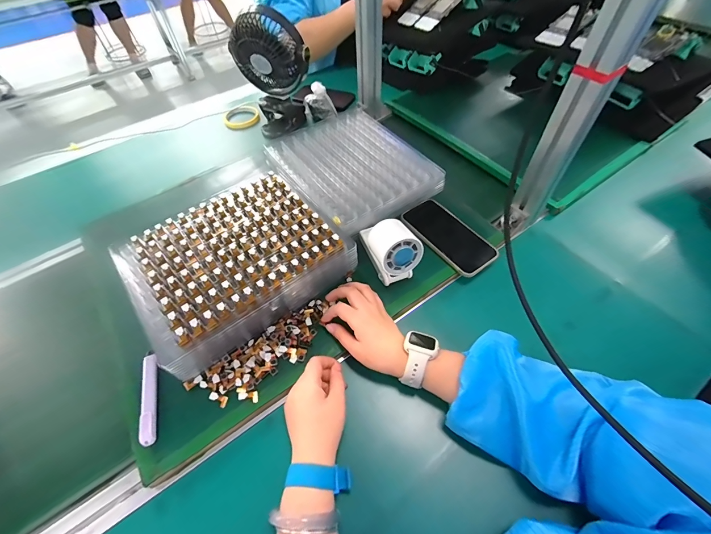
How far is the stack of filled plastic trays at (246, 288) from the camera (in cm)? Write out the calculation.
Endpoints: (153, 352), (351, 239)
Physical size ≈ 33.9 cm
Apparent size = sqrt((351 - 153)^2 + (352 - 239)^2) = 228 px
Focal length ≈ 320 px
Distance from the camera = focal length * physical size / apparent size = 320 * 33.9 / 228 = 47.6 cm
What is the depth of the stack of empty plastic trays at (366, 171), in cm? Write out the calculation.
Endpoints: (264, 147), (444, 185)
Physical size ≈ 35.5 cm
Apparent size = sqrt((444 - 264)^2 + (185 - 147)^2) = 184 px
Distance from the camera = focal length * physical size / apparent size = 320 * 35.5 / 184 = 61.7 cm
